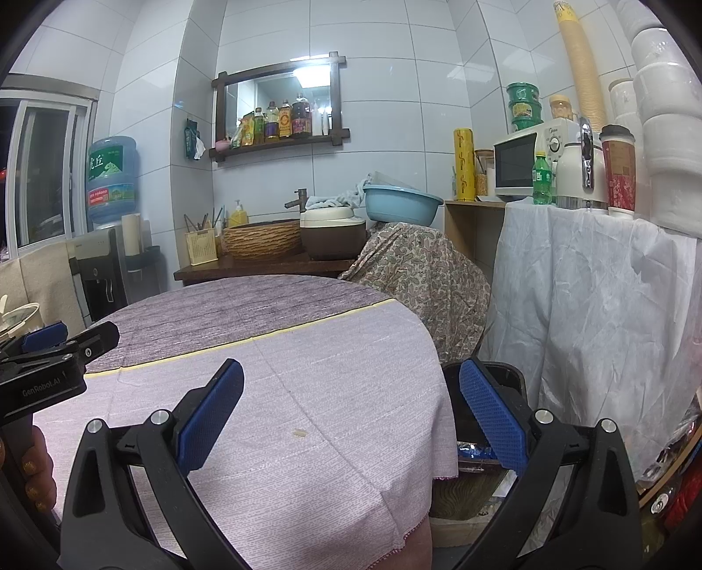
From the camera, how far is point (402,108), in centimeters?
=> 118.7
Point (426,348) or point (357,53), farther from camera?
=> point (357,53)
point (228,105) further from lens than point (406,205)
True or false?
=> True.
Can you estimate how far point (228,105) is from point (406,205), in centimeters?
=> 117.5
Camera distance of point (455,349), in centimeters?
=> 102.9
What's the distance from my viewpoint to point (405,439), in centimeters?
=> 21.9
Based on this photo, what's the distance between point (455,349) and point (426,348), in centimeters?
=> 75.1
